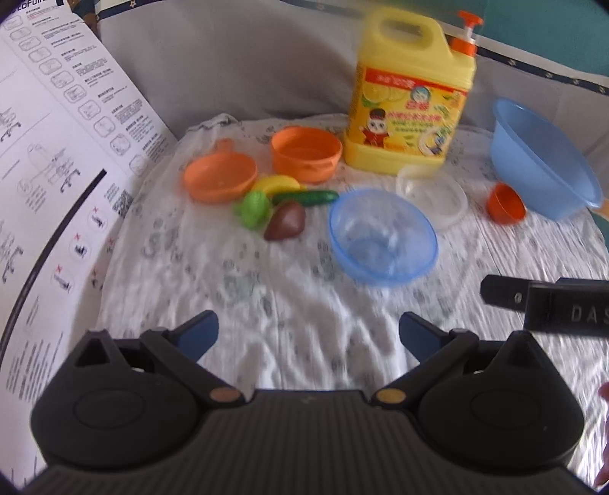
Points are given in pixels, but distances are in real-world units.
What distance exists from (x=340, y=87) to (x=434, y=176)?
0.746 ft

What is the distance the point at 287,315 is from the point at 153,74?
0.50 m

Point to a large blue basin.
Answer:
[541, 156]

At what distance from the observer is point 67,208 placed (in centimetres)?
24.9

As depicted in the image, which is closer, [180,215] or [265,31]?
[180,215]

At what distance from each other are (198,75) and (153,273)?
14.79 inches

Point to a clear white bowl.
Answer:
(434, 196)

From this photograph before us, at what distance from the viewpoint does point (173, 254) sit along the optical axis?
0.27 meters

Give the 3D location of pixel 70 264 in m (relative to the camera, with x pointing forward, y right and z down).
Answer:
(0.238, -0.268, 0.023)

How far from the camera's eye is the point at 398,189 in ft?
1.02

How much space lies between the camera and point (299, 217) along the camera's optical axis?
0.29m

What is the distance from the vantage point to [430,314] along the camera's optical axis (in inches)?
9.64

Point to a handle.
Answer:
(224, 146)

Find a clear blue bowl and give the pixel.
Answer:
(383,236)

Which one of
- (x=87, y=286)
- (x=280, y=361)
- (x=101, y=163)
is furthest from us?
(x=101, y=163)

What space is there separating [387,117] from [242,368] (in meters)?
0.32

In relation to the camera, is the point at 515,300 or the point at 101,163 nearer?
the point at 515,300

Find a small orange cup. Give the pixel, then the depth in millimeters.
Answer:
(506, 204), 338 millimeters

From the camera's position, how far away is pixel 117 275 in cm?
25.1

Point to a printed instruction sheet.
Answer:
(57, 152)

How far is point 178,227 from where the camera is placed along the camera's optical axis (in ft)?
0.96

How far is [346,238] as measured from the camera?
0.966 feet

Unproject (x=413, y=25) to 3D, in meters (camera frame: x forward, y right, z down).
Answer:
(0.252, 0.131, -0.269)
